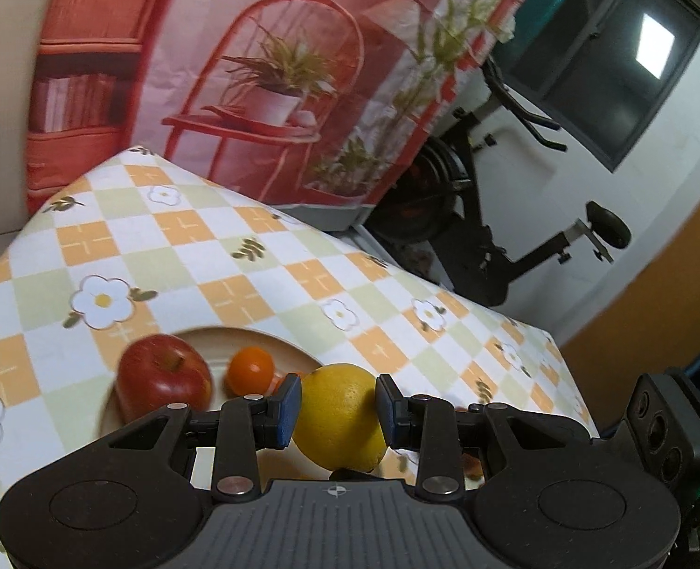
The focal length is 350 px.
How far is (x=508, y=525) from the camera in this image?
0.04 meters

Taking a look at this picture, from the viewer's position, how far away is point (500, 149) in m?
1.40

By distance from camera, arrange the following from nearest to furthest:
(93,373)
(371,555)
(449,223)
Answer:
(371,555) → (93,373) → (449,223)

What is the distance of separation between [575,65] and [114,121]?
1832mm

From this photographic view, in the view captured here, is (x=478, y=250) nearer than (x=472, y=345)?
No

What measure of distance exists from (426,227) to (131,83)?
3.887 ft

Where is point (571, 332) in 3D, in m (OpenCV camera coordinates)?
(1.000, 0.204, 1.331)

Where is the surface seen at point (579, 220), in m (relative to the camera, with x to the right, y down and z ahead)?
(0.810, -0.233, 1.024)

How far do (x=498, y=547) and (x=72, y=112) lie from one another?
27.05 inches

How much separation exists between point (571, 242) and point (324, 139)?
0.91m

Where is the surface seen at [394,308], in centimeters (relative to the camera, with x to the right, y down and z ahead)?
(5.5, 3.0, 43.3)

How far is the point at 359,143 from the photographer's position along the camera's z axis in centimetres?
103.4

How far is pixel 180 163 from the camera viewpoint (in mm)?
671

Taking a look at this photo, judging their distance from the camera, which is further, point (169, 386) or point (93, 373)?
point (93, 373)

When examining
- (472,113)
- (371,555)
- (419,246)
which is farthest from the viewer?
(419,246)

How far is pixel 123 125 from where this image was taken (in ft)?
1.61

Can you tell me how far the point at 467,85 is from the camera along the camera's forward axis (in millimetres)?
1193

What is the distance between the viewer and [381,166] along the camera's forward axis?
47.17 inches

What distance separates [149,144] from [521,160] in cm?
142.3

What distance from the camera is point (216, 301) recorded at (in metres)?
0.29

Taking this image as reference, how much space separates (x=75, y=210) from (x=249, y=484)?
346 mm

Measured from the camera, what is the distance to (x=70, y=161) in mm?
451

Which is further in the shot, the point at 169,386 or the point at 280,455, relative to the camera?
the point at 280,455
